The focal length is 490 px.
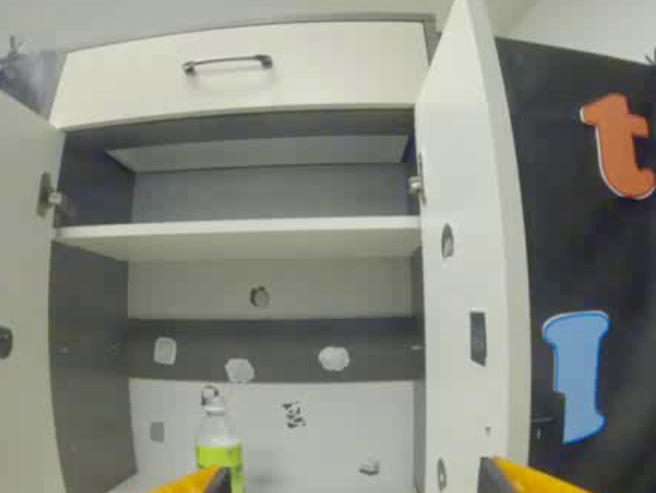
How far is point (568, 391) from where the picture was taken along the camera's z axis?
84.4 cm

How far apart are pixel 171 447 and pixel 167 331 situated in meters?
0.237

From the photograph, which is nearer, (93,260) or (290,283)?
(93,260)

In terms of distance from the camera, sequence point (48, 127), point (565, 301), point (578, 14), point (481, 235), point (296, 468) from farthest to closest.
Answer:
1. point (578, 14)
2. point (565, 301)
3. point (296, 468)
4. point (48, 127)
5. point (481, 235)

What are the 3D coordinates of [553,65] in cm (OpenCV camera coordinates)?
(52.1, -49.0, 97.0)

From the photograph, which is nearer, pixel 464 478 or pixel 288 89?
pixel 464 478

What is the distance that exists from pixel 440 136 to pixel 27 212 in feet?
1.489

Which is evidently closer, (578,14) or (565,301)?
(565,301)

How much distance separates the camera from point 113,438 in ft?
2.185

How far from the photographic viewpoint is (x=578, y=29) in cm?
161.3

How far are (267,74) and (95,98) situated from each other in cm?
23.4

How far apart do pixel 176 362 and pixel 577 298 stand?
77.7 cm

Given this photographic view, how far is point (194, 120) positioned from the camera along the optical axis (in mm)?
578

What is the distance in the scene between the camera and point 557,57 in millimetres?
977

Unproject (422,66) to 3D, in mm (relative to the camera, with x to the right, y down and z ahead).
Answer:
(120, -265, 576)

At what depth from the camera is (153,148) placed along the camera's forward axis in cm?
68.7

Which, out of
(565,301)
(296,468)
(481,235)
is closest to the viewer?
(481,235)

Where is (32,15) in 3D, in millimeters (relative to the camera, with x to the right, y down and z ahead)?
(-1402, -1253, 1715)

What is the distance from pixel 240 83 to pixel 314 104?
0.329ft

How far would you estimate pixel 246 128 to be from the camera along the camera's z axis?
61.3 cm

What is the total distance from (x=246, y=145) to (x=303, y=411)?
501mm

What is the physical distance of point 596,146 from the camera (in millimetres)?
917

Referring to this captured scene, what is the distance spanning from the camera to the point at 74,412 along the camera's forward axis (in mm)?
555
